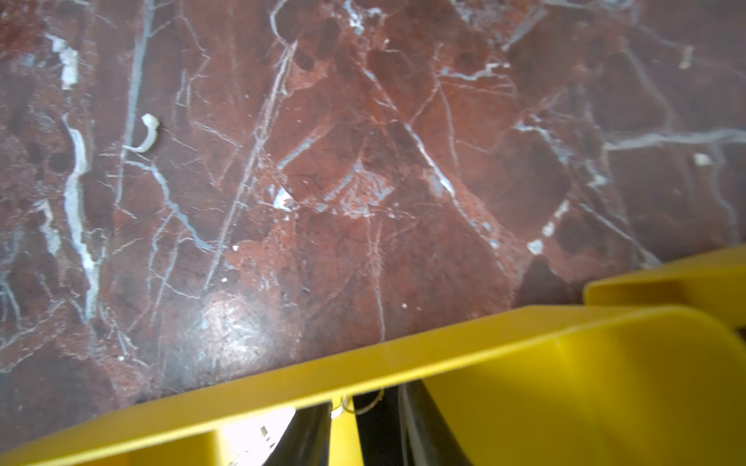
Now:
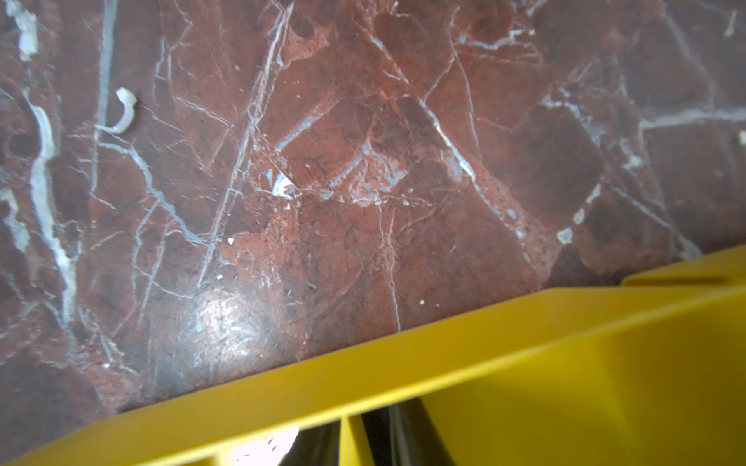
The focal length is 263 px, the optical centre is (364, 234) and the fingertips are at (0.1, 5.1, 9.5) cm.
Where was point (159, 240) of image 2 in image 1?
[173, 246]
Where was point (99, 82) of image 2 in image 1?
[127, 109]
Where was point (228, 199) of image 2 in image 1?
[235, 211]
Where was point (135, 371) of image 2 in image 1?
[146, 364]
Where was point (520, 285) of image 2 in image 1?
[493, 291]
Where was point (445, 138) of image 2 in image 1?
[427, 158]
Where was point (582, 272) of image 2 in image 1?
[551, 279]
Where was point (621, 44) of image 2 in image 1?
[587, 76]
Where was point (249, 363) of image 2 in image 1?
[247, 359]
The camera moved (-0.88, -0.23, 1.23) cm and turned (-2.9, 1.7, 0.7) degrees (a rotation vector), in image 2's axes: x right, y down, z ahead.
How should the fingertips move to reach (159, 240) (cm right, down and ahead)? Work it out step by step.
Same point in image 1: (173, 246)
Lens distortion: small
Corrected for the turn = (173, 246) rotated by (2.9, -1.7, -0.7) degrees = (161, 235)
Disparity in y = 235 − 240 = -5 px, too small to triangulate
Estimated depth ≈ 12.3 cm
Right of the camera = (x − centre x) × depth ÷ focal length = (159 − 364) × 12.3 ÷ 263 = -9.6 cm
Down from the camera = (y − centre y) × depth ÷ focal length = (240 − 234) × 12.3 ÷ 263 = 0.3 cm
Offset = (right, down, depth) − fingertips = (-9.6, 0.3, 12.3) − (0.1, 5.1, 9.5) = (-9.7, -4.8, 2.8) cm
Between the fingers? no
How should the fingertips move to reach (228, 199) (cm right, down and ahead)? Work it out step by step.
Same point in image 1: (235, 211)
Lens distortion: small
Corrected for the turn = (235, 211) rotated by (2.9, -1.7, -0.7) degrees = (224, 199)
Disparity in x = 224 − 228 = -4 px, too small to triangulate
Estimated depth ≈ 12.2 cm
Right of the camera = (x − centre x) × depth ÷ focal length = (228 − 364) × 12.2 ÷ 263 = -6.3 cm
Down from the camera = (y − centre y) × depth ÷ focal length = (199 − 234) × 12.2 ÷ 263 = -1.6 cm
Offset = (right, down, depth) − fingertips = (-6.3, -1.6, 12.2) − (0.1, 5.1, 9.5) = (-6.4, -6.7, 2.7) cm
Between the fingers? no
